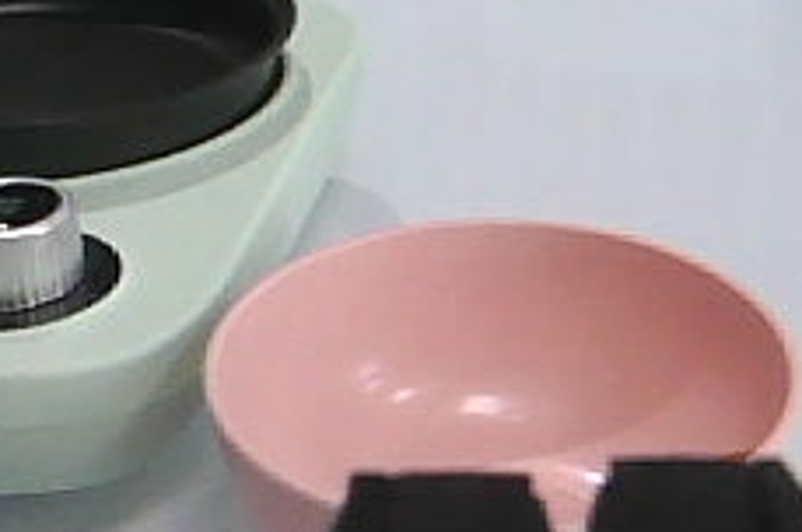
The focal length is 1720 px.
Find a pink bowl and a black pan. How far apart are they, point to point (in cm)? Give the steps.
Pink bowl: pixel (513, 348), depth ≈ 44.0 cm
Black pan: pixel (29, 50), depth ≈ 55.6 cm
Difference across the image ≈ 17.6 cm
Depth difference = 55.6 - 44.0 = 11.6 cm
Total distance = √(difference across the image² + depth difference²) = √(17.6² + 11.6²) = 21.1 cm
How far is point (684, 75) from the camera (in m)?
0.704
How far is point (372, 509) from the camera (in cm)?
10.7
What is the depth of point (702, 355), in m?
0.423
